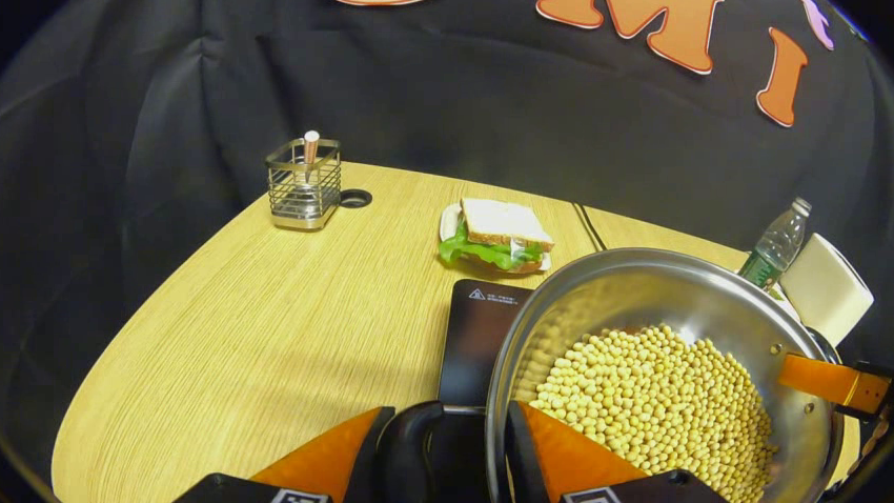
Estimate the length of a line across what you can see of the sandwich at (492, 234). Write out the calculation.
Real span ≈ 14.5 cm
Edge pixels: (441, 226), (553, 245)
Apparent span = √((553 − 441)² + (245 − 226)²) = 114 px
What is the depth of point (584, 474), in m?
0.074
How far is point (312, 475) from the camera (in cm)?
7.8
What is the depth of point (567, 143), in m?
0.566
